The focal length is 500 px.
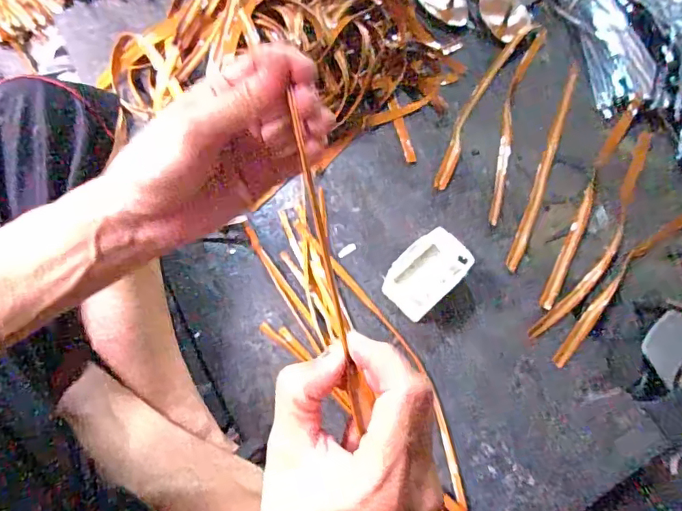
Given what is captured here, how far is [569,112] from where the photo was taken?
841 mm

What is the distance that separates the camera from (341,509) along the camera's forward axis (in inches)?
8.39

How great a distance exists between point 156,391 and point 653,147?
2.663 ft

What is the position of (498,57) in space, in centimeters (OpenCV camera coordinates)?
(27.8, -35.1, 87.4)

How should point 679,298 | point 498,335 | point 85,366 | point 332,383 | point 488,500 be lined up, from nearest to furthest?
1. point 332,383
2. point 85,366
3. point 488,500
4. point 498,335
5. point 679,298

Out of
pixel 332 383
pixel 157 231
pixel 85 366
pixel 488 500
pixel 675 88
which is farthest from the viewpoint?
pixel 675 88

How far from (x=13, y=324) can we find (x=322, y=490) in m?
0.214

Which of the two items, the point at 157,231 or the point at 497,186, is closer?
the point at 157,231

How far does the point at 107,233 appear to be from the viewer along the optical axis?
0.277 meters

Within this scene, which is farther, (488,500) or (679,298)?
(679,298)

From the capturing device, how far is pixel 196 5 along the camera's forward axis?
0.722 m

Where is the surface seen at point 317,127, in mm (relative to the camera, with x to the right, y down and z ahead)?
(-12, -66, 255)

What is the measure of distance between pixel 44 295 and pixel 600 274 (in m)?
0.666

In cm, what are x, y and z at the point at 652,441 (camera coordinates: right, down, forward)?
(37.0, 22.0, 60.5)

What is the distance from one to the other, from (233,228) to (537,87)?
58.2cm

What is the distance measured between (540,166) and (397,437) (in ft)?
2.190

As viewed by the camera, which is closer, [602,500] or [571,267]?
[602,500]

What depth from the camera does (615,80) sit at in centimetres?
85.7

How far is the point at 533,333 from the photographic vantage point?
61.9 cm

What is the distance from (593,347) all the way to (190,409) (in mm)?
488

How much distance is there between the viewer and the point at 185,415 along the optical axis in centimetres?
52.1

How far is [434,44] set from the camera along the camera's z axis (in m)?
0.838

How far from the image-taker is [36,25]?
779 millimetres
